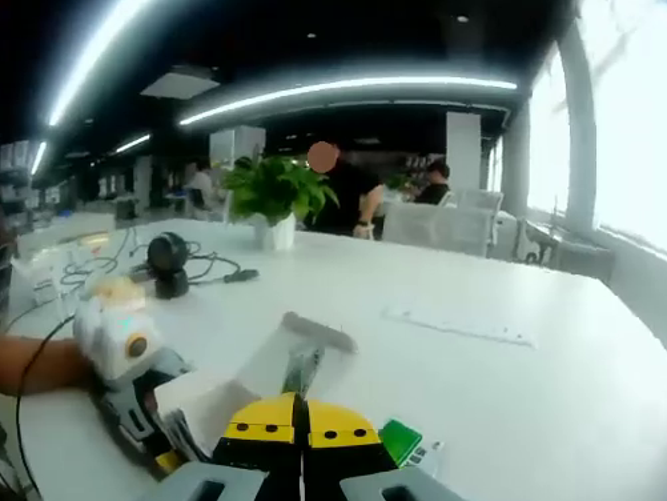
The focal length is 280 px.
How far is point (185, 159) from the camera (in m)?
4.579
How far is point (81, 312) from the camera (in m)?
0.196
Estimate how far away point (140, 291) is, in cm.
51.9
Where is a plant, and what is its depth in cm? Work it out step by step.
Pixel: (273, 187)
Endpoints: (273, 157), (286, 216)
Size in the image = √((286 − 273)² + (216 − 157)²) = 60 px
True size ≈ 19.0 cm
Distance = focal length × true size / size in the image = 280 × 19.0 / 60 = 88.7 cm
